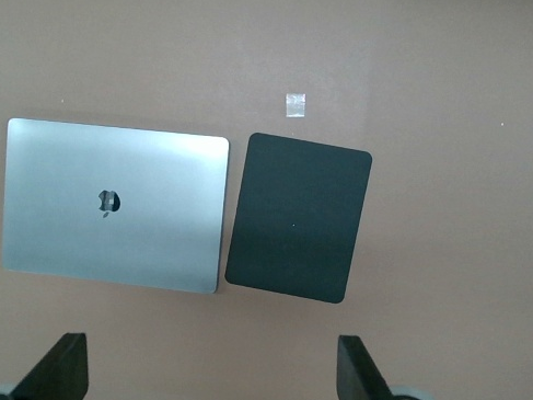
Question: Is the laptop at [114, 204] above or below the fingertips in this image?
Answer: Above.

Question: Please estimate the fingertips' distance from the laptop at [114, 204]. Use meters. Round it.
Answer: 0.43 m.

